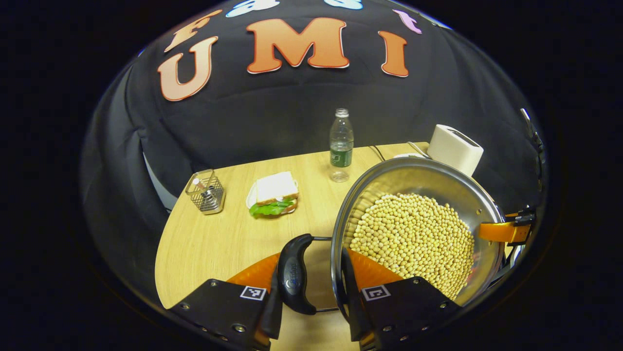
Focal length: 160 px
Operator: does the spot at x=231, y=123 sit further than 200 mm away from the lens
(A) No
(B) Yes
Robot: B
Operator: The spot at x=262, y=145 or the spot at x=272, y=81: which one is nearer the camera?
(A) the spot at x=272, y=81
(B) the spot at x=262, y=145
Robot: A
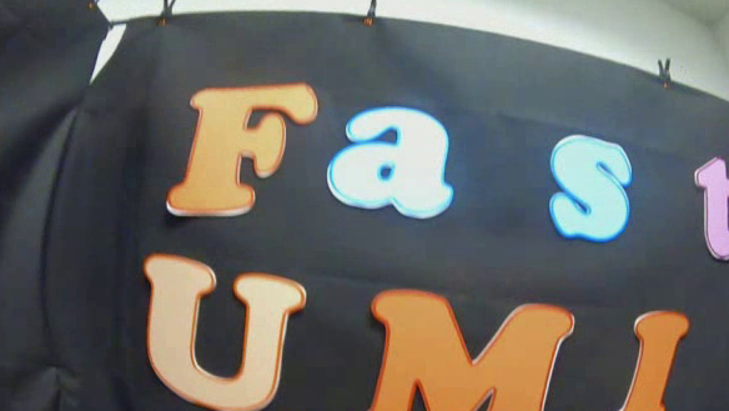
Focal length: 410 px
Operator: does the spot at x=422, y=347 sit further than 320 mm away from the lens
(A) Yes
(B) No
Robot: A
Operator: The spot at x=157, y=120 or the spot at x=89, y=311: which one is nearer the camera?
(A) the spot at x=89, y=311
(B) the spot at x=157, y=120
Robot: A
